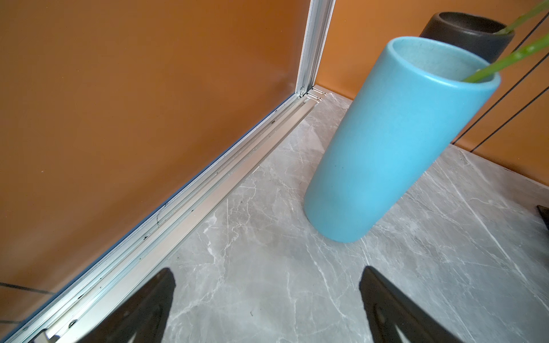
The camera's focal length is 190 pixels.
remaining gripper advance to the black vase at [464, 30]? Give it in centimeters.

15.2

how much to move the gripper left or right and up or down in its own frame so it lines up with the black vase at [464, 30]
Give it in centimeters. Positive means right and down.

(+18.3, -11.5)

